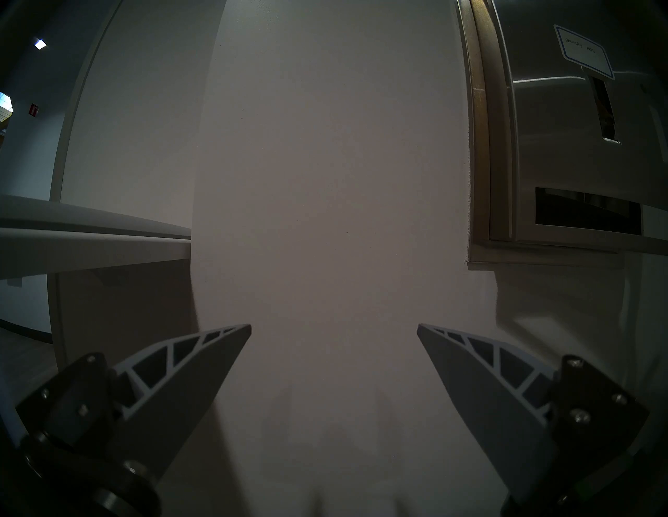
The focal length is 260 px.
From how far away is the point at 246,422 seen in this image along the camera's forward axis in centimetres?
24.0

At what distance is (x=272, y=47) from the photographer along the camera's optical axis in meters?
0.231

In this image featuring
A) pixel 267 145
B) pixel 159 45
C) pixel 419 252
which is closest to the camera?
pixel 267 145

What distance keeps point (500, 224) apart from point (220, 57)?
0.328 m

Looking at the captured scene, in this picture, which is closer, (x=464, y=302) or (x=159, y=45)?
(x=464, y=302)

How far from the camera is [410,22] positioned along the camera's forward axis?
0.824ft

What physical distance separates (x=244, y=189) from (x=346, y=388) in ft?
0.731

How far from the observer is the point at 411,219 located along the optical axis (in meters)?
0.259

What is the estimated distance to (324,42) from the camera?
0.781 ft

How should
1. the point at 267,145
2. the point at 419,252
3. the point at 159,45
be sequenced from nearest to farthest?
the point at 267,145
the point at 419,252
the point at 159,45

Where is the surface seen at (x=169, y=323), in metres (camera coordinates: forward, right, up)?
(0.227, -0.157, -0.062)

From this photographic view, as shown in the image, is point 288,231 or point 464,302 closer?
point 288,231

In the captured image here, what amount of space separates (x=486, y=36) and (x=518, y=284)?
29.2cm

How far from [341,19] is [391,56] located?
7.1 cm

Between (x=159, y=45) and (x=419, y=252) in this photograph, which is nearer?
(x=419, y=252)

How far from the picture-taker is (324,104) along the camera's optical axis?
24.1cm

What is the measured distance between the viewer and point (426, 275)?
0.263m

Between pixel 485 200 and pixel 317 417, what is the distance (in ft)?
0.955

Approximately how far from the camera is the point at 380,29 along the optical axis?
246 millimetres

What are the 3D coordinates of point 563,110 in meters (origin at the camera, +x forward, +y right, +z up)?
(0.227, 0.263, 0.171)

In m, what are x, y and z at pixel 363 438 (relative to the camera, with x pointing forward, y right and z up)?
(0.259, 0.033, -0.196)

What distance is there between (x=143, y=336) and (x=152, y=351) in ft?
0.674

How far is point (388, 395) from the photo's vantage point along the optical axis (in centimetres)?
26.1
